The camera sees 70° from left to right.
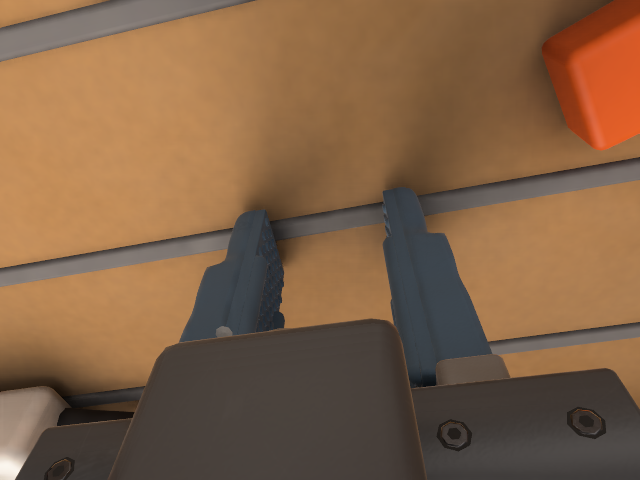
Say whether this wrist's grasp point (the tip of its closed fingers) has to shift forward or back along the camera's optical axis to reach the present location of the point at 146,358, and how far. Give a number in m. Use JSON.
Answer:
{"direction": "forward", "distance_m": 0.041}

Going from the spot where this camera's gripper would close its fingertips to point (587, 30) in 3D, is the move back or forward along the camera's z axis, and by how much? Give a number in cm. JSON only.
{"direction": "back", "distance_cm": 4.6}

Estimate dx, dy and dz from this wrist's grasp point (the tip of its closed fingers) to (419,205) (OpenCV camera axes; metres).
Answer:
(0.027, -0.008, -0.021)

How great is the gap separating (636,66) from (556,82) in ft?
0.062

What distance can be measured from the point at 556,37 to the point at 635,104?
0.026 metres

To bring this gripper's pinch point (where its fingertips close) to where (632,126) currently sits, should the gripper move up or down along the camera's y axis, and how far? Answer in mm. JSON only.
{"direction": "up", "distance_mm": 27}

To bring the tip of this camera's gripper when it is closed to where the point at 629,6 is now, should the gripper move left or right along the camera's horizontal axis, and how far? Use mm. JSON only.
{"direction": "right", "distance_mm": 71}

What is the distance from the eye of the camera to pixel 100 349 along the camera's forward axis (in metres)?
0.196

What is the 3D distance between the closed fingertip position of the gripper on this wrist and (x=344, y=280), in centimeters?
2.3

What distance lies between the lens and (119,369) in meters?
0.203

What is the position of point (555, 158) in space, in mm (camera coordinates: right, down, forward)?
(75, -26, 143)

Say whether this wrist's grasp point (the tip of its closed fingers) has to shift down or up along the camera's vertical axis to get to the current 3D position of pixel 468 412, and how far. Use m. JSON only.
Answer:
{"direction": "down", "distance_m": 0.028}

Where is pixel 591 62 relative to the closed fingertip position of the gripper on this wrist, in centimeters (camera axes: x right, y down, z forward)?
(6.1, -4.0, -5.0)

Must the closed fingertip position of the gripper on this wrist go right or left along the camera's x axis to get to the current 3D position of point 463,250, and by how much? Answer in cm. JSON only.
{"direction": "right", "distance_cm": 4.8}

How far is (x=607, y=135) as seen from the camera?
4.66 inches

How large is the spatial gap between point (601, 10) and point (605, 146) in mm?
34

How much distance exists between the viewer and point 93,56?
0.129 m

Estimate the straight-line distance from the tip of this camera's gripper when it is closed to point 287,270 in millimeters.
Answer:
24

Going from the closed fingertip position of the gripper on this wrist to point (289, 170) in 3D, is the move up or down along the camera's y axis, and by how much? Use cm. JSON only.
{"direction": "up", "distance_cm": 2.0}

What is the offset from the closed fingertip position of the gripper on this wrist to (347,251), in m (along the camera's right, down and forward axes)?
(0.006, 0.006, 0.007)
